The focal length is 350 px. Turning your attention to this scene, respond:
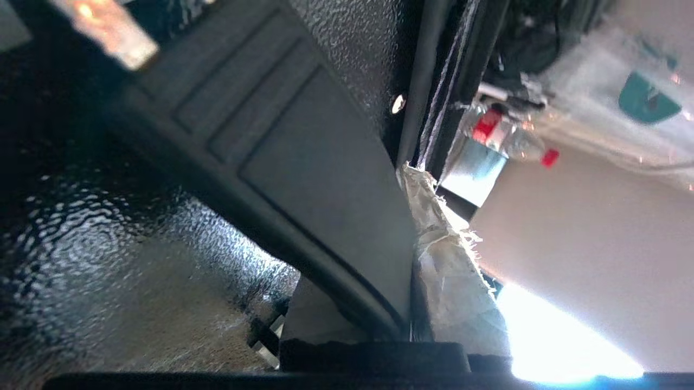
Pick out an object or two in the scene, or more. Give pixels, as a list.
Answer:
- black case (108,243)

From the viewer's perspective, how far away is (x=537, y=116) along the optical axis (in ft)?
1.66

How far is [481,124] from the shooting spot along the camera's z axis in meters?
0.60
